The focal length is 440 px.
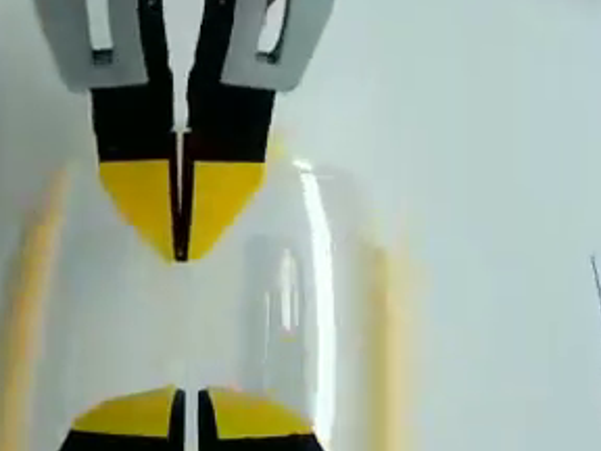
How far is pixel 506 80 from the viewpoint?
0.406 m

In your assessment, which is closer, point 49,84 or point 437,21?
point 49,84

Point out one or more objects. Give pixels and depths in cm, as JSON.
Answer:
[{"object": "box", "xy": [188, 297], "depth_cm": 21.7}]

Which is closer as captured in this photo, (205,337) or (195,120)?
(195,120)

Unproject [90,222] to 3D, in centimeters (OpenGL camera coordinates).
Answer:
(-11.1, 0.1, -21.6)

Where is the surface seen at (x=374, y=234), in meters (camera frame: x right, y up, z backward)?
(0.046, -0.006, -0.269)

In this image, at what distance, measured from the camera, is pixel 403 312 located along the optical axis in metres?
0.253

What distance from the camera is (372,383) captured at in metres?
0.229

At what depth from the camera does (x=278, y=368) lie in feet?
0.711

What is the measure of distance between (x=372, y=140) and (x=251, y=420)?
9.55 inches

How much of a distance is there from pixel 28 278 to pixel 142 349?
7.0cm

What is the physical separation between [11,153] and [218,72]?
7.39 inches

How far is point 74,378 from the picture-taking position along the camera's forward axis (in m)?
0.181

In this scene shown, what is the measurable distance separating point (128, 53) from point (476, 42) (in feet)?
1.425

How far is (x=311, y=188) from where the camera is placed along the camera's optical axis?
0.270m

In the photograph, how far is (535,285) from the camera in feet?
0.981

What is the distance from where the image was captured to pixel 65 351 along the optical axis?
0.607 ft

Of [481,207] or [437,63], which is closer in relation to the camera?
[481,207]
